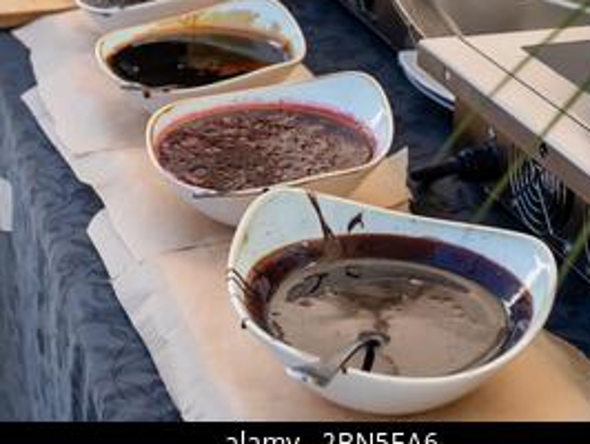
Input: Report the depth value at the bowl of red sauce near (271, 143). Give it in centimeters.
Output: It's about 147.7 centimeters away.
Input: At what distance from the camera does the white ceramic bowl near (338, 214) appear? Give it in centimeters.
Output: Somewhere near 134.8 centimeters.
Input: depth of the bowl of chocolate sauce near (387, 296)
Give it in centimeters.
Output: It's 129.9 centimeters away.
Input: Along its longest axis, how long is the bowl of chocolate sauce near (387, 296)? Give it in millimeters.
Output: I'd put the bowl of chocolate sauce near (387, 296) at 212 millimeters.
